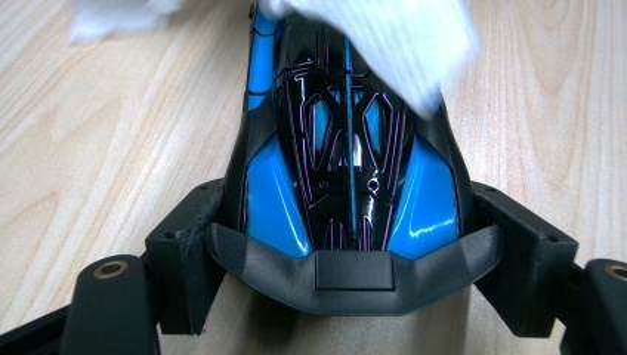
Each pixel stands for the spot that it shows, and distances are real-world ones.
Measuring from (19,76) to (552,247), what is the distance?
0.191m

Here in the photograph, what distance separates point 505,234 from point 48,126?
0.515ft

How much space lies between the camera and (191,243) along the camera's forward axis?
0.065 meters

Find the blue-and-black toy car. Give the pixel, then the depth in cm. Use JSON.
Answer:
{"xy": [348, 169], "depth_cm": 7.3}

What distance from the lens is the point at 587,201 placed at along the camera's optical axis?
110 millimetres

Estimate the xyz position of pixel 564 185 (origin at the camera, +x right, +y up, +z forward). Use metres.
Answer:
(0.089, -0.003, 0.113)

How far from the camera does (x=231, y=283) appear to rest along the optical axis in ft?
0.321

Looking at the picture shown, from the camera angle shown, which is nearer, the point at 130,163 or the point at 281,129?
the point at 281,129

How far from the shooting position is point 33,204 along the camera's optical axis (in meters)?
0.110

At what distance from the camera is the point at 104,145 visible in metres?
0.119

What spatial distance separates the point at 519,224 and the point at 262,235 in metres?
0.054

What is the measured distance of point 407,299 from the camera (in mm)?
61

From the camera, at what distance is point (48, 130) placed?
122mm

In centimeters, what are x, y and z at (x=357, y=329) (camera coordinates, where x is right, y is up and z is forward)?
(1.3, -4.4, 9.4)

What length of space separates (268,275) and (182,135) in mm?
79

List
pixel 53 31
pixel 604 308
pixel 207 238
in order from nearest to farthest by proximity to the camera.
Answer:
pixel 604 308 → pixel 207 238 → pixel 53 31

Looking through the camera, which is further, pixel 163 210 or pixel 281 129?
pixel 163 210

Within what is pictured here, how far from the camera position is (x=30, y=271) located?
10.0 centimetres
